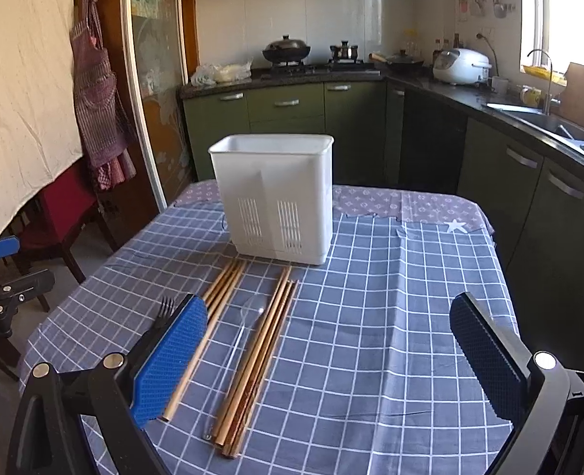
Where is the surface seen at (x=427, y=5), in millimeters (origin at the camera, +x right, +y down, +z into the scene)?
(969, -1732, 1540)

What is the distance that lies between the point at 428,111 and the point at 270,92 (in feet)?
3.05

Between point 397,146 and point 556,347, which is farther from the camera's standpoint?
point 397,146

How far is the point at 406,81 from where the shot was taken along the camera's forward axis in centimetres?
134.2

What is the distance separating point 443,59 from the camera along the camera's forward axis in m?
1.25

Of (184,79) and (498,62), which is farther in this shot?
(184,79)

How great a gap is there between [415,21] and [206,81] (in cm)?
169.0

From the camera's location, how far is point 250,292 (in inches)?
14.41

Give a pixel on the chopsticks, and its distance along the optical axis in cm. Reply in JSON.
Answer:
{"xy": [262, 347], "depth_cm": 29.4}

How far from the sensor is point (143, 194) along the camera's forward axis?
1.37 meters

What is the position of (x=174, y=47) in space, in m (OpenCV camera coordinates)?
(-0.770, -1.148, 1.465)

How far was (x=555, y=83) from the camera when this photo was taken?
0.78 m

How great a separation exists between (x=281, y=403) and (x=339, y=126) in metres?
1.78

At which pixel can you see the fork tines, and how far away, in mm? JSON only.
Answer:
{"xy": [164, 309], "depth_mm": 349}

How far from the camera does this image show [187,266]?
0.42 metres

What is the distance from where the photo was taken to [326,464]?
0.628 feet

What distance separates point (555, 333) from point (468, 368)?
0.65 m

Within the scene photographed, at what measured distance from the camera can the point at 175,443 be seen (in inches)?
8.28

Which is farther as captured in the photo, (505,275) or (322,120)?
(322,120)
